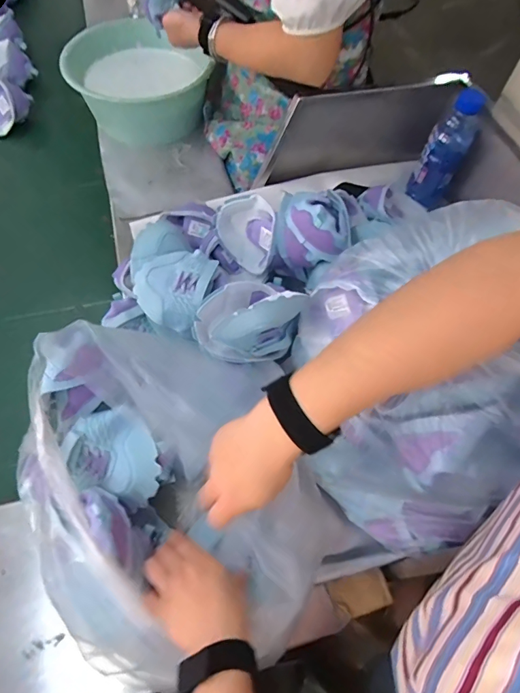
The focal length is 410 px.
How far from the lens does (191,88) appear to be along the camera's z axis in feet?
2.668

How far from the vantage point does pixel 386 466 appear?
412 mm

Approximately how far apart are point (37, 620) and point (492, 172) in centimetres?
95.0

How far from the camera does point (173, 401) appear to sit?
1.447ft

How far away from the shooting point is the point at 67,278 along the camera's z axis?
770 millimetres

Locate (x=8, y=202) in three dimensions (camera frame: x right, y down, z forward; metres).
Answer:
(-0.513, -0.294, 0.844)

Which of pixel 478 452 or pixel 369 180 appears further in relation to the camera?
pixel 369 180

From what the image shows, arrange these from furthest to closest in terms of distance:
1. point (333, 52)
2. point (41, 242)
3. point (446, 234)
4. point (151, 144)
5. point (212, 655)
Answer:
point (151, 144) > point (41, 242) > point (333, 52) > point (446, 234) > point (212, 655)

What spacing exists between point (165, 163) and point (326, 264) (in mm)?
482

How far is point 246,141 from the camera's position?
0.864 m

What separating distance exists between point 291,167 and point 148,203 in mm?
330

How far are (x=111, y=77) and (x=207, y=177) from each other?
370 mm

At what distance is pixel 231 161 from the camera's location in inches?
35.39

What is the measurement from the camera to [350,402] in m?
0.298

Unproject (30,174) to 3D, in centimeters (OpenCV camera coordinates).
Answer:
(-48.7, -36.6, 88.1)

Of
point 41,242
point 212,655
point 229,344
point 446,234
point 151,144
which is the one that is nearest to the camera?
point 212,655

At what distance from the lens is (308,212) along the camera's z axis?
0.565 m

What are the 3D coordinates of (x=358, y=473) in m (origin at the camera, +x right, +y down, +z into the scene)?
(0.106, 0.137, 0.445)

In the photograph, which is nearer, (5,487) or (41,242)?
(5,487)

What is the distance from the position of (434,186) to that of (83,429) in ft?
2.528

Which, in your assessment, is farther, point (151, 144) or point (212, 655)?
point (151, 144)

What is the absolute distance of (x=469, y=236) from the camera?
41.5 cm

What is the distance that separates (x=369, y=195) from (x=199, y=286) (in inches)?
16.20
